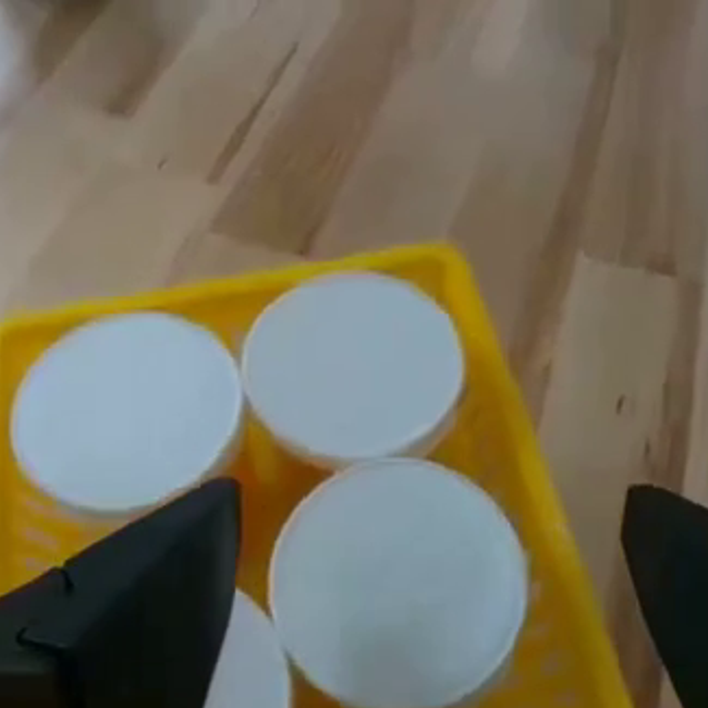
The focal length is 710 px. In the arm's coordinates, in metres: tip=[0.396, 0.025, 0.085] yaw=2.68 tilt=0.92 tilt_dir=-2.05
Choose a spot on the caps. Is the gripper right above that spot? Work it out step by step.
Caps: pixel (419, 523)
Going straight down, the gripper lands at: (437, 553)
Gap right in the picture ≈ -0.003 m
Gap up in the picture ≈ 0.005 m
Picture right, in the arm's axes = (cos(yaw), sin(yaw)) = (cos(2.68), sin(2.68)) = (-0.895, 0.445)
Picture up, in the arm's axes = (-sin(yaw), cos(yaw)) = (-0.445, -0.895)
Move = gap right * picture right + gap up * picture up = -0.003 * (-0.895, 0.445) + 0.005 * (-0.445, -0.895) = (0.000, -0.006) m
New position = tip + move = (0.396, 0.025) + (0.000, -0.006) = (0.396, 0.019) m
Length of the move = sqrt(0.000^2 + (-0.006)^2) = 0.006 m
Lined up (within 0.02 m)? 0.006 < 0.02, so yes
